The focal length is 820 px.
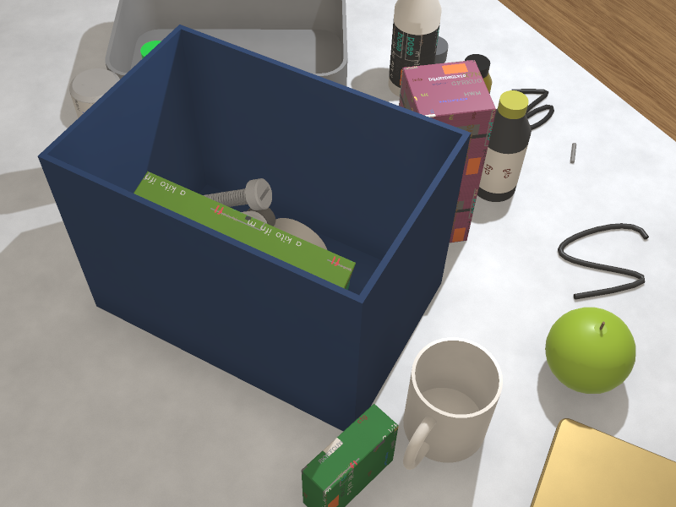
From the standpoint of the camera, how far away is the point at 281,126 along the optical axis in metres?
0.80

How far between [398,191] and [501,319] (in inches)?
6.98

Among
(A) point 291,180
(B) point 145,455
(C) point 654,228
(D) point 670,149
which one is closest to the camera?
(B) point 145,455

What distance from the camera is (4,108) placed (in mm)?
1022

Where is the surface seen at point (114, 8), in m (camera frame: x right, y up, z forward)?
(-0.315, 0.346, 1.151)

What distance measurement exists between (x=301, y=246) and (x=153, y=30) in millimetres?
540

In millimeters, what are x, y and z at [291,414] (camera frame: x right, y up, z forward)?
(-44, -152, 772)

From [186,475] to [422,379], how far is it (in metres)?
0.23

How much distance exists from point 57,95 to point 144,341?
39.9 cm

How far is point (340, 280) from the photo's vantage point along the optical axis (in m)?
0.71

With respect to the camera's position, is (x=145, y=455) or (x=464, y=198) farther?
(x=464, y=198)

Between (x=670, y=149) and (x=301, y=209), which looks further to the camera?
(x=670, y=149)

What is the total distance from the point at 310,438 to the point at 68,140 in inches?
13.45

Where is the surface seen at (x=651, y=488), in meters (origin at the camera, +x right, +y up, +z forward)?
(0.276, -0.207, 0.720)

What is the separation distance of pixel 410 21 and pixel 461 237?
0.26 meters

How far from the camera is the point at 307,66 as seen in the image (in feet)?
3.53

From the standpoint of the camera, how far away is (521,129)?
2.828ft

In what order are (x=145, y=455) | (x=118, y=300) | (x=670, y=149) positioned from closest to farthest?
(x=145, y=455) < (x=118, y=300) < (x=670, y=149)

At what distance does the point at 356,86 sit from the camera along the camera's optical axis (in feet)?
3.47

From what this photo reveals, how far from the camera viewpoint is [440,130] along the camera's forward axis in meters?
0.70

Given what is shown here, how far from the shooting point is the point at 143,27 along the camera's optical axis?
1105 mm

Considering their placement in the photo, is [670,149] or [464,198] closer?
[464,198]

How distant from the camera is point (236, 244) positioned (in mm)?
616
